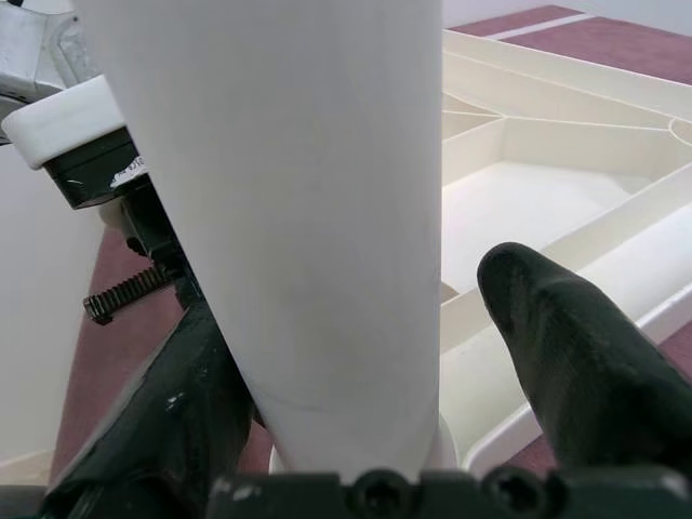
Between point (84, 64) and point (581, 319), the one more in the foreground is point (581, 319).
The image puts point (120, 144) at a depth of 116 mm.
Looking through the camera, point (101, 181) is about 115 mm away.
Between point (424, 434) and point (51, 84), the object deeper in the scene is point (51, 84).
